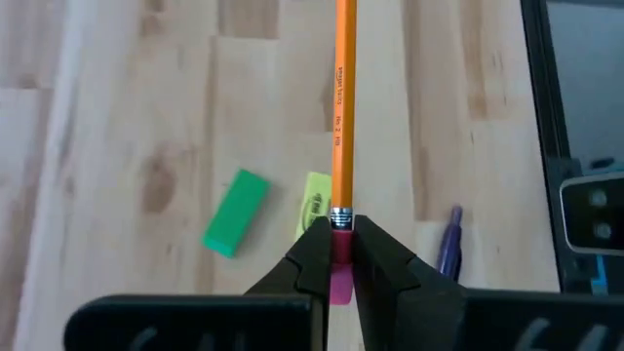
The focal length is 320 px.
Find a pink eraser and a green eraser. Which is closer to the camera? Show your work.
Pink eraser: pixel (341, 289), depth ≈ 9.2 cm
Green eraser: pixel (248, 189), depth ≈ 18.7 cm
Compare the depths: 9.2 < 18.7
Answer: pink eraser
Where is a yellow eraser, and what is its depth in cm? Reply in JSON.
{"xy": [317, 195], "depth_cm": 19.2}
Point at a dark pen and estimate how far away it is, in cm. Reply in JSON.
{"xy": [449, 256], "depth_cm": 19.2}
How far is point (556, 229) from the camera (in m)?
0.20
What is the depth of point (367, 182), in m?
0.20
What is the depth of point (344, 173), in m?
0.10
